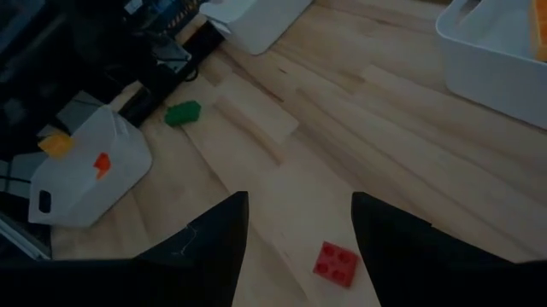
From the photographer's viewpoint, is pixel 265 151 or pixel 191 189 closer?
pixel 265 151

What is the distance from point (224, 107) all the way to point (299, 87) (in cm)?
13.7

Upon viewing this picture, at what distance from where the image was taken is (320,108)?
37.1 cm

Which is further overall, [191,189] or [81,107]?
[81,107]

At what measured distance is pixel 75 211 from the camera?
1.458 feet

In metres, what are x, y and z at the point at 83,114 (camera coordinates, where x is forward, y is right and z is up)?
(0.787, -0.555, 0.115)

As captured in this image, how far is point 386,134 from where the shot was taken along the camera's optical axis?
0.31 metres

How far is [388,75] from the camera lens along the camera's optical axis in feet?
1.13

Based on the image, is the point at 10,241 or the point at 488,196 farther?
the point at 10,241

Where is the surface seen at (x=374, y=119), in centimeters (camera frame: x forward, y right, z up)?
(32.6, 11.6, 4.1)

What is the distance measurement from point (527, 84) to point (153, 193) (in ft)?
1.56

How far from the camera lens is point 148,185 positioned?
0.46 meters

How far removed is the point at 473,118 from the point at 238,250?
289 millimetres

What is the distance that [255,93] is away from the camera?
447 millimetres

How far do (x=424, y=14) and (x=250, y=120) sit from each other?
27.8 cm

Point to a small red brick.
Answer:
[335,262]

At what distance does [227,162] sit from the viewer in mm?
404

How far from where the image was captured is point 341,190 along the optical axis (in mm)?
305
